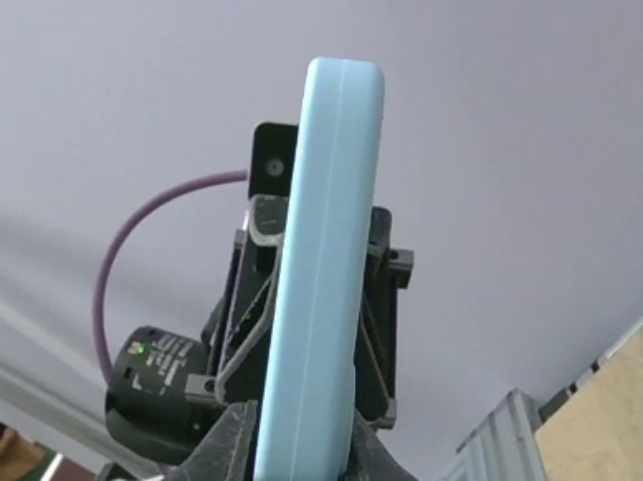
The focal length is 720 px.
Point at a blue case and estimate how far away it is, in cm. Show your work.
Position in the image: (311, 374)
Endpoints: (276, 288), (361, 299)
Apparent span = sqrt((361 - 276)^2 + (299 - 288)^2) = 86 px
True span: about 1.2 cm
Distance from the camera = focal length * true span / apparent span = 720 * 1.2 / 86 = 10.0 cm
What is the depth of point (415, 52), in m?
0.594
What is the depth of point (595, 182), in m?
0.625
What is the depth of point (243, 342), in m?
0.244
